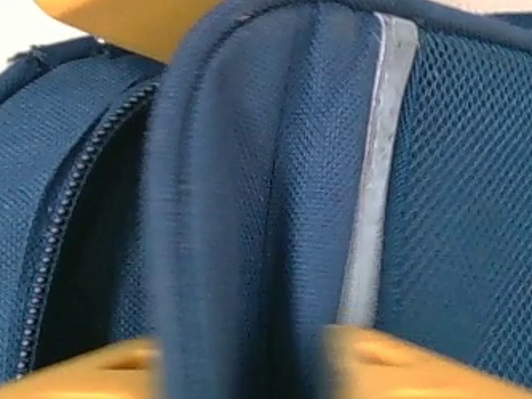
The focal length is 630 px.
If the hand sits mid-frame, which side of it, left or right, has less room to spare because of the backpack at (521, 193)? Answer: right
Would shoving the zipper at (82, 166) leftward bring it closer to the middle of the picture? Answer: no
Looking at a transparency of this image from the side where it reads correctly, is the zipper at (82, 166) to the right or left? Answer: left
